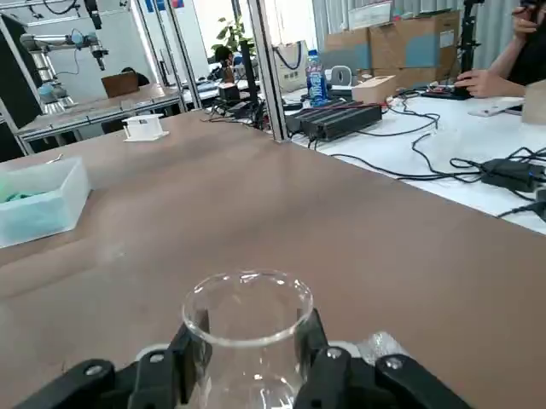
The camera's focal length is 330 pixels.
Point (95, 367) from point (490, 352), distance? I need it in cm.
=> That's roughly 34.7 cm.
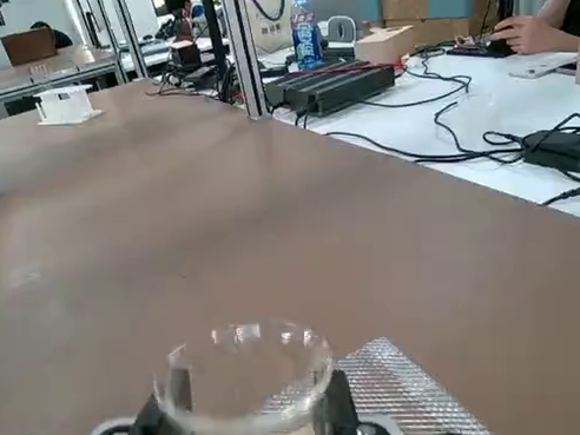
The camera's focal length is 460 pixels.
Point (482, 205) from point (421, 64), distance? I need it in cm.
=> That's roughly 84.7 cm.
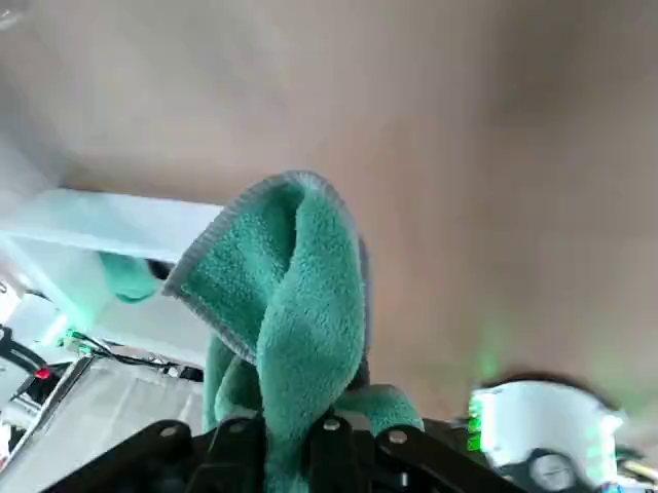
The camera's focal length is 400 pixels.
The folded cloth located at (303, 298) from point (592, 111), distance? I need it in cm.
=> That's roughly 27.1 cm.
